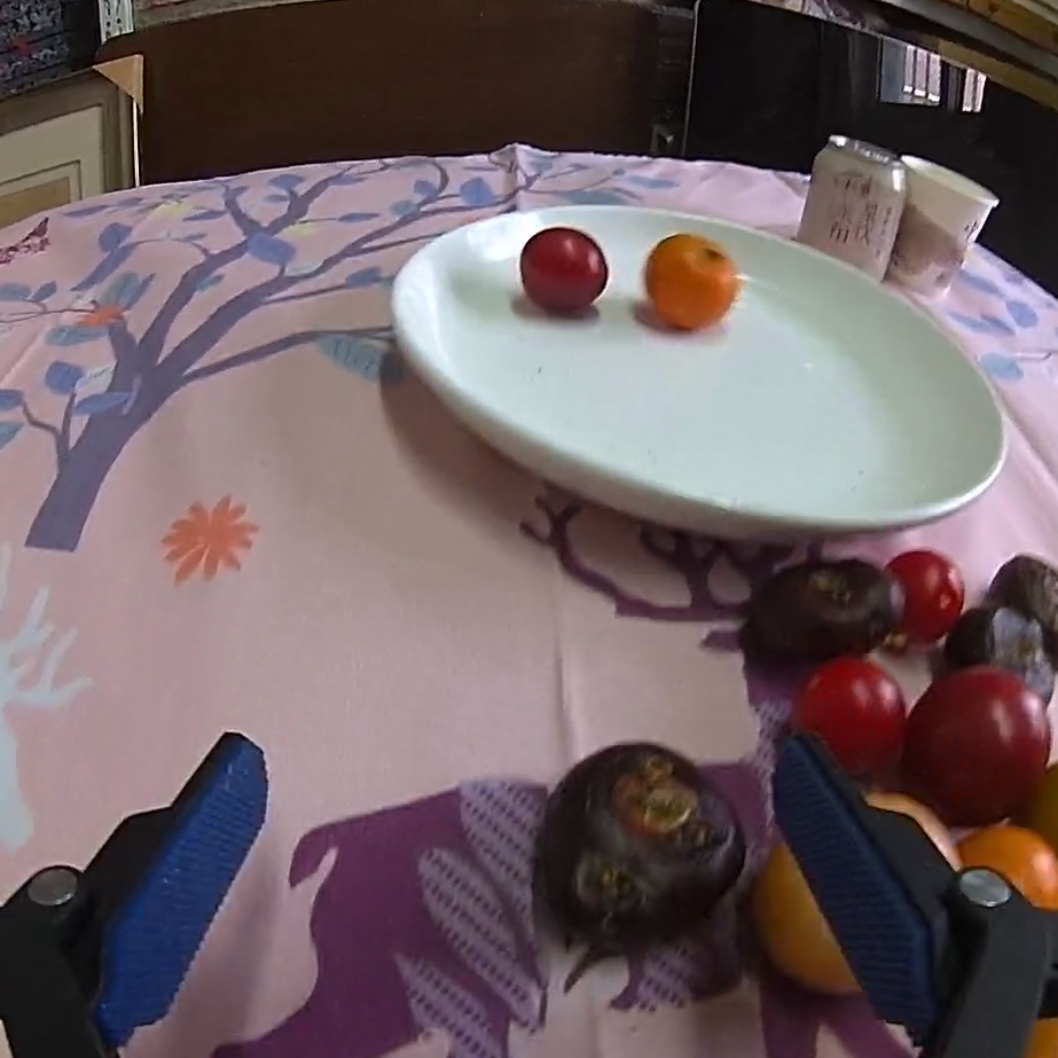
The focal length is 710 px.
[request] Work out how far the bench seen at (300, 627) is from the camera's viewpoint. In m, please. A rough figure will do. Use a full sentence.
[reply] Measured from the camera, the bench seen at (300, 627) is 0.19 metres away.
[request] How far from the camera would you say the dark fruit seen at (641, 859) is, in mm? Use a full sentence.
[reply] The dark fruit seen at (641, 859) is at a depth of 128 millimetres.
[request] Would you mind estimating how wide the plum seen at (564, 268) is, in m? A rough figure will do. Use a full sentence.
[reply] Width-wise, the plum seen at (564, 268) comes in at 0.04 metres.
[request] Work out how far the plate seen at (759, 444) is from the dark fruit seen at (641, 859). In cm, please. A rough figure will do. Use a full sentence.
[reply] A straight line from the plate seen at (759, 444) to the dark fruit seen at (641, 859) would be 17 centimetres long.
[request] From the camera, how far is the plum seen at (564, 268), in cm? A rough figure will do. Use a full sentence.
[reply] In this image, the depth of the plum seen at (564, 268) is roughly 29 centimetres.
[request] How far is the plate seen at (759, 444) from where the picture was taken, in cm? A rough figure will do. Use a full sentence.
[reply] The camera sees the plate seen at (759, 444) at a depth of 25 centimetres.
